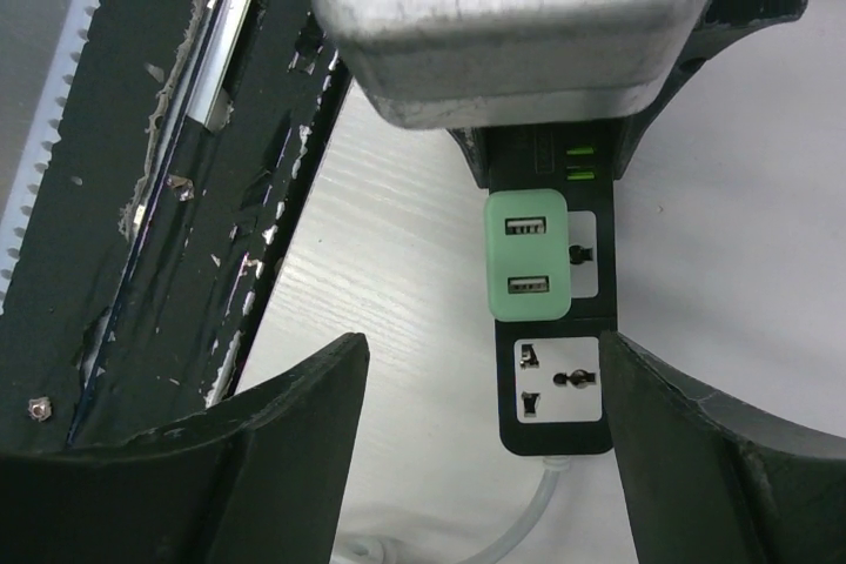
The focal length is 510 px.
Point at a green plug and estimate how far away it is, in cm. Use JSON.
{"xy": [526, 255], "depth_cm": 15.4}
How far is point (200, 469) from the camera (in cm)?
6.4
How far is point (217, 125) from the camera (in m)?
0.234
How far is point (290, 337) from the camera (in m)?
0.238
